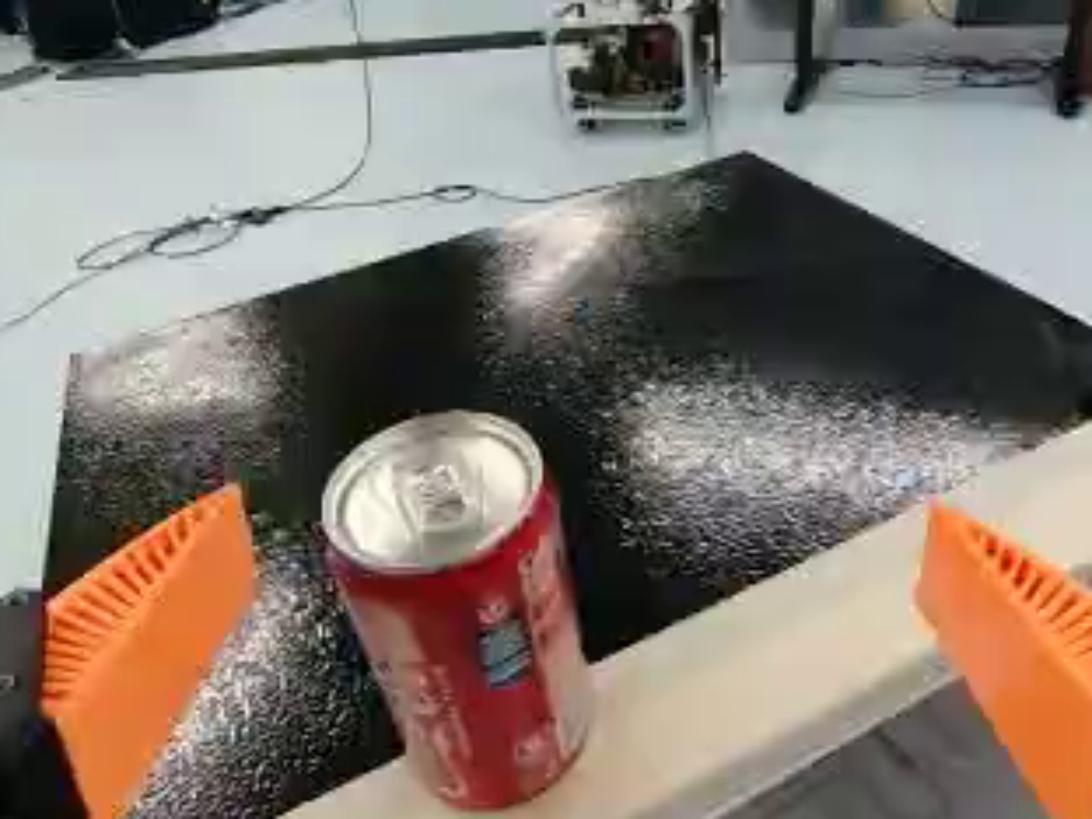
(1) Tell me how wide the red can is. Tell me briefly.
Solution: The red can: about 5.3 cm.
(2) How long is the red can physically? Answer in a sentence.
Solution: I'd put the red can at 11.1 cm.
